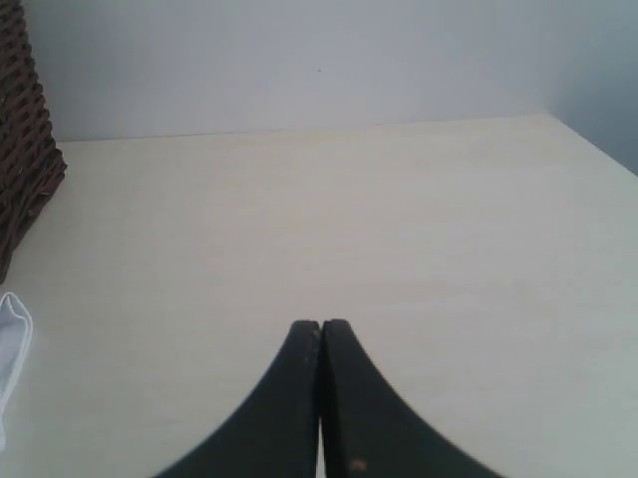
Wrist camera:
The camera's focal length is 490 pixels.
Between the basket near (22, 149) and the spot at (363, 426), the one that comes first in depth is the spot at (363, 426).
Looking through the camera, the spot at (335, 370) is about 0.091 m away.
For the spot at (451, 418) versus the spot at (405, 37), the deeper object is the spot at (405, 37).
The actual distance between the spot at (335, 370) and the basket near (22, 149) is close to 0.471 m.
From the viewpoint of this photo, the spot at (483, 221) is 0.497 m away.
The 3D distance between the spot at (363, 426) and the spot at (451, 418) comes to 0.267 m.
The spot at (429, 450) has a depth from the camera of 0.067 m.
